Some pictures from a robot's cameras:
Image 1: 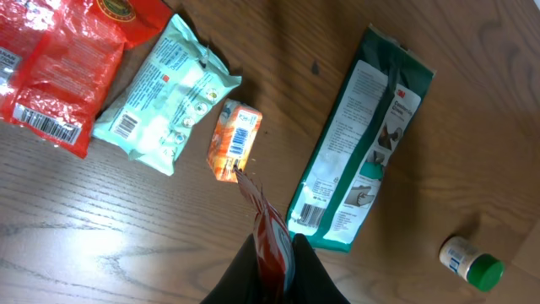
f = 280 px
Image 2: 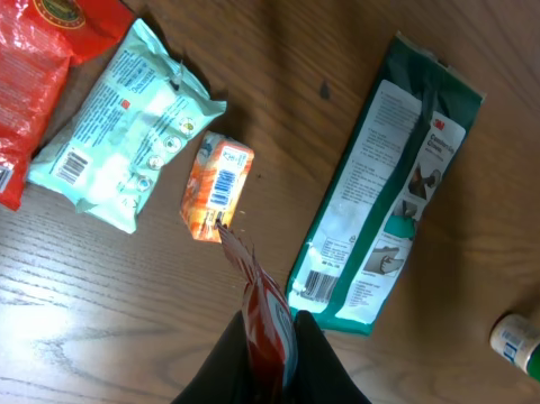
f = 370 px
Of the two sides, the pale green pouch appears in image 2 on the left.
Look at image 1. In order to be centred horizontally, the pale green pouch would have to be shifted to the right.
